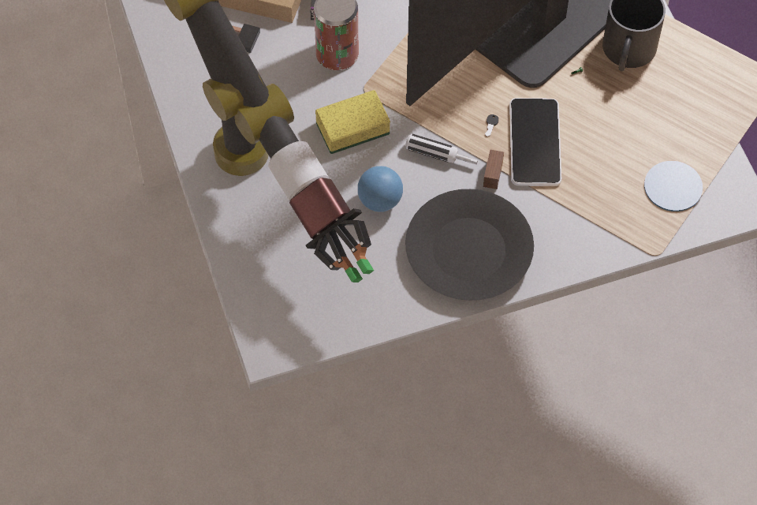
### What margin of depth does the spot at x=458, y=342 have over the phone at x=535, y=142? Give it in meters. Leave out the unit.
0.73

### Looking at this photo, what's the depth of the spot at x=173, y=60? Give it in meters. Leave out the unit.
2.76

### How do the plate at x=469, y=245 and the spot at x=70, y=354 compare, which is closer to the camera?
plate at x=469, y=245

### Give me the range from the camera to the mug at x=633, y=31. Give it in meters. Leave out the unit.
2.68

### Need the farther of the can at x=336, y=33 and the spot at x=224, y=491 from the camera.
spot at x=224, y=491

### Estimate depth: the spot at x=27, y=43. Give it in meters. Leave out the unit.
3.75

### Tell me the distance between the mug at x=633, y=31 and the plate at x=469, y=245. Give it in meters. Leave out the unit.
0.41

